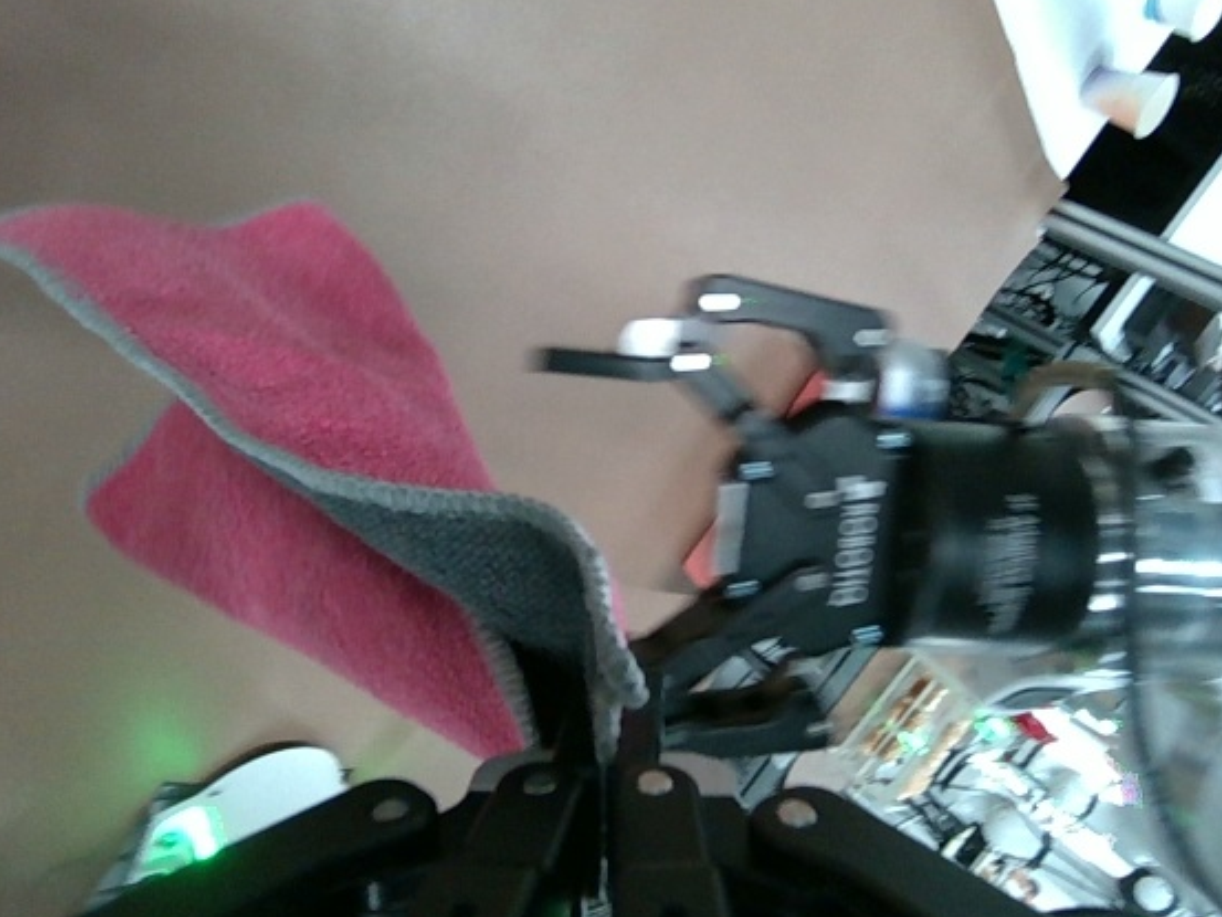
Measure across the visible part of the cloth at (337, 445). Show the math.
Real size ≈ 7.5 cm
Edges: (166, 577), (441, 366)
Apparent size = sqrt((441 - 166)^2 + (577 - 366)^2) = 347 px
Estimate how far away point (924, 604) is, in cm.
22.7
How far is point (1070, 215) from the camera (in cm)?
117.7
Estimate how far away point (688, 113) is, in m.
0.67
